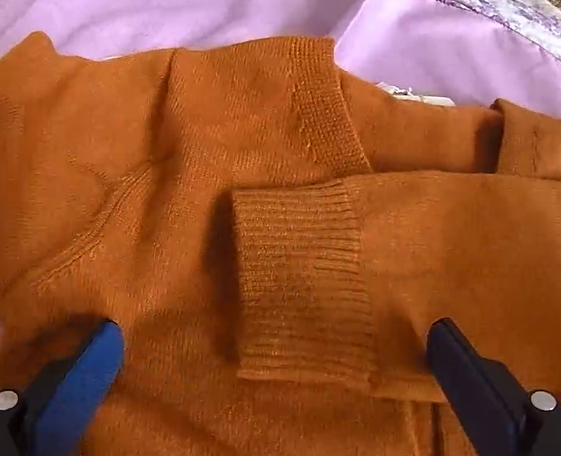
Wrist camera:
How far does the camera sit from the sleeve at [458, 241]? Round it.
Maybe 13 centimetres.

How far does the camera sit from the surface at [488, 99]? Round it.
Maybe 20 centimetres.

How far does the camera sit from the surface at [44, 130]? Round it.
Maybe 12 centimetres.

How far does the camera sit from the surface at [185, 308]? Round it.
Maybe 11 centimetres.

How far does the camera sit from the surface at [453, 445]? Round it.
Maybe 10 centimetres.

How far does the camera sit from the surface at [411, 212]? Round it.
Maybe 13 centimetres.

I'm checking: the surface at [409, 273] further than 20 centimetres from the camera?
No.

